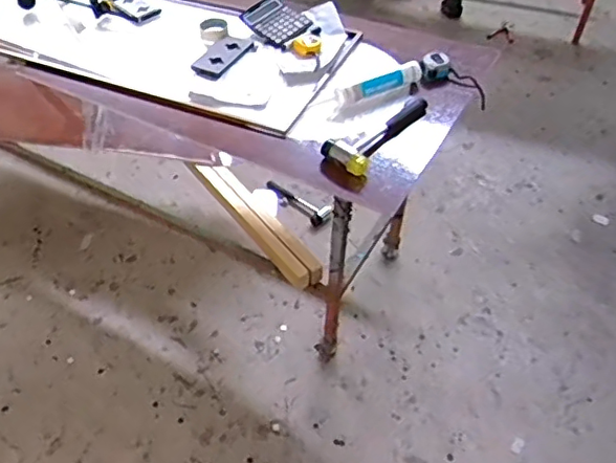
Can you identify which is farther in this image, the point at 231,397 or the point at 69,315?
the point at 69,315

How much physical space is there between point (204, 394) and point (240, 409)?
119 millimetres

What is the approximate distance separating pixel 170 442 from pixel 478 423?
2.856 ft

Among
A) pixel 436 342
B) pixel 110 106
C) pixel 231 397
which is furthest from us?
pixel 436 342

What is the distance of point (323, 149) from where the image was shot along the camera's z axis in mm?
1272

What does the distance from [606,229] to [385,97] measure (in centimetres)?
124.3

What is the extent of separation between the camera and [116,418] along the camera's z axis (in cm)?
171.7

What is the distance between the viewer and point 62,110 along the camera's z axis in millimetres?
2634

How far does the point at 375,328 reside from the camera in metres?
1.982

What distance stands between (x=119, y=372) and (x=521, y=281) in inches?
53.41

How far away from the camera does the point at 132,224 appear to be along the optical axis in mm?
2231

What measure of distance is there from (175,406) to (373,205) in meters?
0.918

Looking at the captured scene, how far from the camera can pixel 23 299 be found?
1983 millimetres

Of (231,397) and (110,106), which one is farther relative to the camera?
(231,397)

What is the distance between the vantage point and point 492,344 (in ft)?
6.364

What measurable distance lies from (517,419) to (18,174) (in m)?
2.089

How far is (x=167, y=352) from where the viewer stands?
187.0 centimetres

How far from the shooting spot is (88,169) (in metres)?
2.416

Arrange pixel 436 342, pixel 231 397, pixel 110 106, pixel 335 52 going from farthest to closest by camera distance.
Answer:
pixel 436 342 → pixel 231 397 → pixel 335 52 → pixel 110 106

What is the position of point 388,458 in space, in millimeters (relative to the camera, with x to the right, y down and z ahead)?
(211, 615, 1671)

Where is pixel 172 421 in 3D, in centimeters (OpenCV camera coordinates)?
(-39.8, 55.2, 171.0)

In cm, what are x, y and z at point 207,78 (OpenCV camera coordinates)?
(-26.2, -39.9, 151.6)

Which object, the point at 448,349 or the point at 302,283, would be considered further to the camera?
the point at 448,349
